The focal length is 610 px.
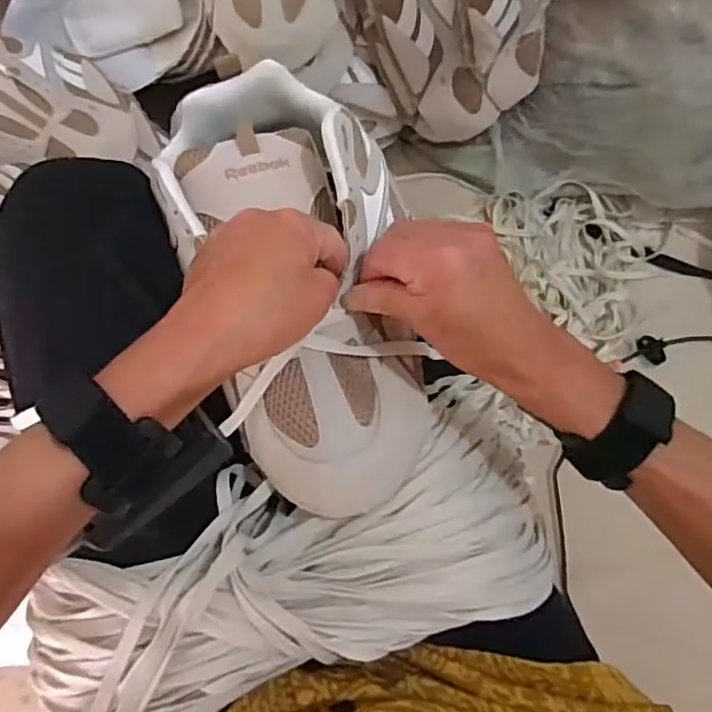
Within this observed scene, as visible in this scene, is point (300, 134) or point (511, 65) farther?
point (511, 65)

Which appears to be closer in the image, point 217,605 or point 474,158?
point 217,605

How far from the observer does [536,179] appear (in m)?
0.686

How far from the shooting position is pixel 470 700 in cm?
32.7

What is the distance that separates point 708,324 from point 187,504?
2.026ft

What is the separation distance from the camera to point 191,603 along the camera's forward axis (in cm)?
31.8

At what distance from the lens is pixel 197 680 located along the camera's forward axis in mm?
322

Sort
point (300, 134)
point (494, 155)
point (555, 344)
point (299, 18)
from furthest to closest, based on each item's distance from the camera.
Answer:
point (494, 155)
point (299, 18)
point (300, 134)
point (555, 344)

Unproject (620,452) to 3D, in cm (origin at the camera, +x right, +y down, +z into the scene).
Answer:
(12.4, 4.4, 30.6)

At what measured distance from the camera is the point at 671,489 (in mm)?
302

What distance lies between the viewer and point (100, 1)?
644mm

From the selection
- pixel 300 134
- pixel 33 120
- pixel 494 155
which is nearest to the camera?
pixel 300 134

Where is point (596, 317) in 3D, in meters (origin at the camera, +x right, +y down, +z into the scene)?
(0.261, -0.046, 0.687)

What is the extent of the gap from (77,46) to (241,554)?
64.9 centimetres

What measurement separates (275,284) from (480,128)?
1.531ft

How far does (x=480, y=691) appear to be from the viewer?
33.0 centimetres

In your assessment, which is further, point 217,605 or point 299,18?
point 299,18

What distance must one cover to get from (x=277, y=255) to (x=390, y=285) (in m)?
0.083

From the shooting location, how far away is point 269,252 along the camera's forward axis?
0.819 ft

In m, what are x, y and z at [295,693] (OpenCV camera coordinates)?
(-0.033, 0.174, 0.337)

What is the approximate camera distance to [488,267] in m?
0.297

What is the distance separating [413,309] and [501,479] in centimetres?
12.2

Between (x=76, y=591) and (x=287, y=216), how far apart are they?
0.228m
